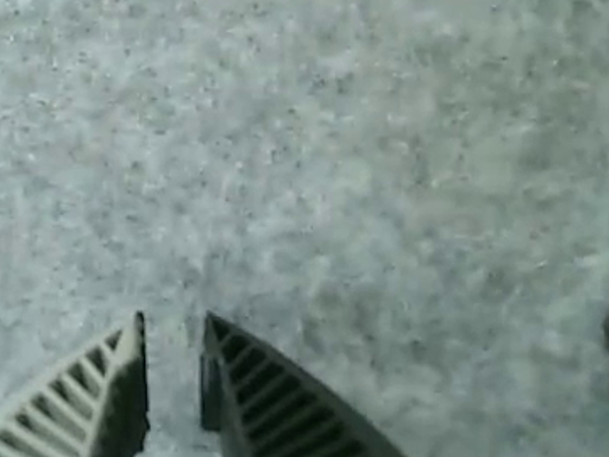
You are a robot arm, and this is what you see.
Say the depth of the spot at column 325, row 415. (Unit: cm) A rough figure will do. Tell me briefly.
Depth: 10 cm.
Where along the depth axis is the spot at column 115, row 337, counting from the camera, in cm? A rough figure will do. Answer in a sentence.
The spot at column 115, row 337 sits about 12 cm away.
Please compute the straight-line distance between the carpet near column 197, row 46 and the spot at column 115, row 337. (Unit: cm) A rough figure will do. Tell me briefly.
About 7 cm apart.
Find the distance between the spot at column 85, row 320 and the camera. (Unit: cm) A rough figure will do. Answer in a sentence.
I'd say 16 cm.
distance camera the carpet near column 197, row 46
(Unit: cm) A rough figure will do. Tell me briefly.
Close to 17 cm.
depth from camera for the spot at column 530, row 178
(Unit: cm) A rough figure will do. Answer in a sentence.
It's roughly 17 cm from the lens.
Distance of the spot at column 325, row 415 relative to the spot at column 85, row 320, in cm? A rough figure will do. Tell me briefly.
Straight line: 7 cm.
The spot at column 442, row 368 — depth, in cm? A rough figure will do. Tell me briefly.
Around 17 cm.
